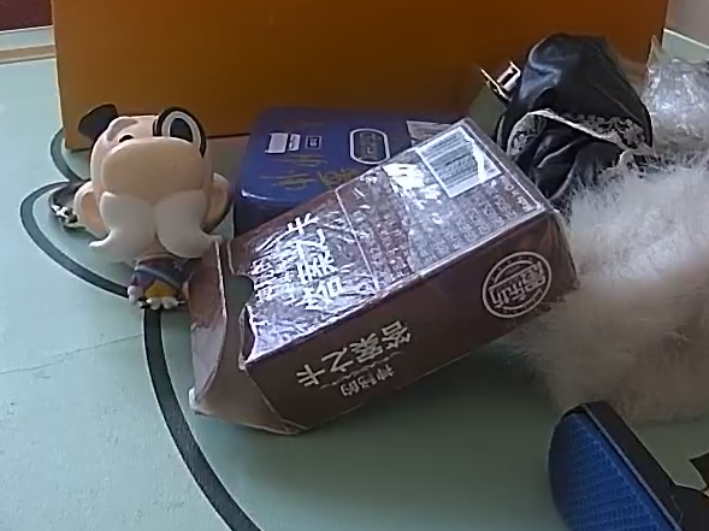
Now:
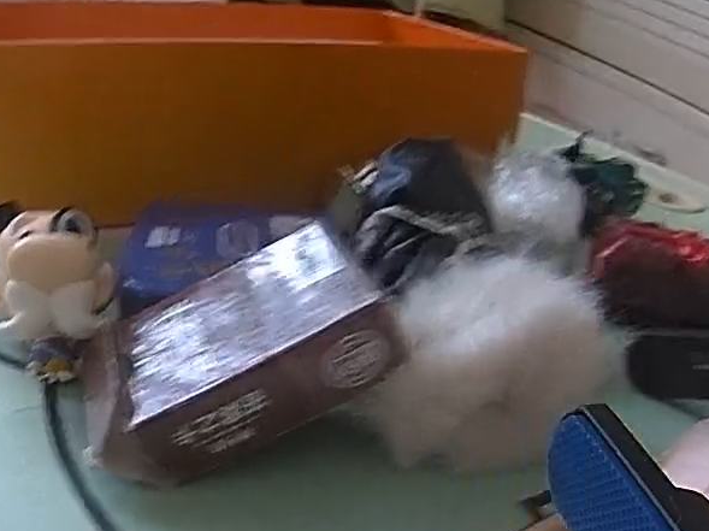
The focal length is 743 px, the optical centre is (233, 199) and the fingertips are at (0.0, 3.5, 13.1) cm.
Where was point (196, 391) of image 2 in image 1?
[325, 322]
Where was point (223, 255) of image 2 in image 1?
[352, 163]
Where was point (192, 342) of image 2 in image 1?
[319, 262]
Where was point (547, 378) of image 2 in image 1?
out of view
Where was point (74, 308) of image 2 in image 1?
[181, 222]
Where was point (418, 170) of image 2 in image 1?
[568, 69]
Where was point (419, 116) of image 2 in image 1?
[558, 18]
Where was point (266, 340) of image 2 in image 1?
[408, 260]
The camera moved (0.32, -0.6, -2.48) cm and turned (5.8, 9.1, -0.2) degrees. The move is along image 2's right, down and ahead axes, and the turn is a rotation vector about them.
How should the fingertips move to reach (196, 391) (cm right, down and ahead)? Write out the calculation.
In image 1: (325, 322)
Lens distortion: too large to triangulate
Estimated depth: about 14.0 cm
Right of the camera = (x - centre x) * depth / focal length = (196 - 233) * 14.0 / 743 = -0.7 cm
Down from the camera = (y - centre y) * depth / focal length = (391 - 199) * 14.0 / 743 = 3.6 cm
Offset = (right, down, depth) - fingertips = (-0.7, 3.6, 14.0) - (0.0, 3.5, 13.1) = (-0.7, 0.1, 0.9) cm
Between the fingers? maybe
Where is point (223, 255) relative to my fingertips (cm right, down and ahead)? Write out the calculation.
In image 1: (352, 163)
Lens distortion: too large to triangulate
Estimated depth: about 20.0 cm
Right of the camera = (x - centre x) * depth / focal length = (223 - 233) * 20.0 / 743 = -0.3 cm
Down from the camera = (y - centre y) * depth / focal length = (255 - 199) * 20.0 / 743 = 1.5 cm
Offset = (right, down, depth) - fingertips = (-0.3, 1.5, 20.0) - (0.0, 3.5, 13.1) = (-0.3, -2.0, 6.9) cm
Between the fingers? no
